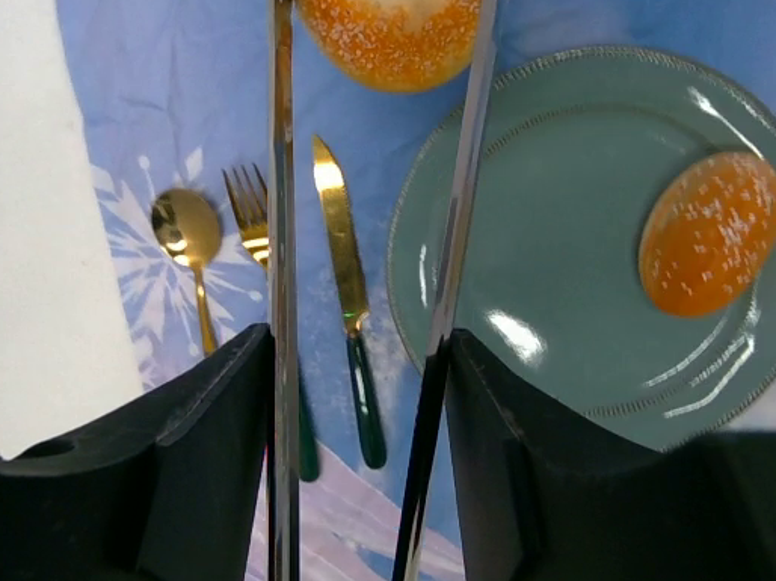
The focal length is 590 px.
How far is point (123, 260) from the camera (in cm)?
34.7
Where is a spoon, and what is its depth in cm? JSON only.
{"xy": [186, 239], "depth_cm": 33.1}
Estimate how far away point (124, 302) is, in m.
0.352
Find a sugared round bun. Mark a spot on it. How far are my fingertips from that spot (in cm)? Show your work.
Where the fingertips would meet: pixel (361, 337), depth ≈ 14.9 cm
Sugared round bun: pixel (711, 231), depth ≈ 26.7 cm
Ahead = object depth - fingertip depth = 26.7 - 14.9 = 11.8 cm
Right of the fingertips ≈ 15.5 cm
Down from the fingertips ≈ -3.5 cm
Distance = sqrt(ahead^2 + right^2 + down^2) = sqrt(11.8^2 + 15.5^2 + (-3.5)^2) = 19.8 cm
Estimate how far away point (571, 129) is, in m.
0.306
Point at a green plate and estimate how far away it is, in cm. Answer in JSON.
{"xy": [571, 246], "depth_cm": 31.8}
